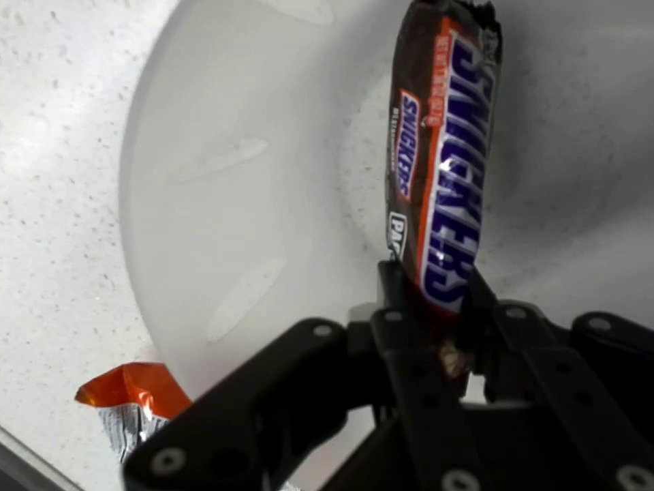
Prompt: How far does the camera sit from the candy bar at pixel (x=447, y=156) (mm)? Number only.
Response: 134

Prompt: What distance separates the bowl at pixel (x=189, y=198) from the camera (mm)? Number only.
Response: 151

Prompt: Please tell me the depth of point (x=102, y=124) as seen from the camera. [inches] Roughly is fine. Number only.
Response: 9

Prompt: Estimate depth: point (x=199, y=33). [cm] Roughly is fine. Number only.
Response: 11

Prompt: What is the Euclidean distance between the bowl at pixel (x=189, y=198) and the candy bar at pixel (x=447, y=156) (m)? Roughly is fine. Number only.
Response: 0.08

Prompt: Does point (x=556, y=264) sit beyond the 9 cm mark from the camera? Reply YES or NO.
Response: YES.

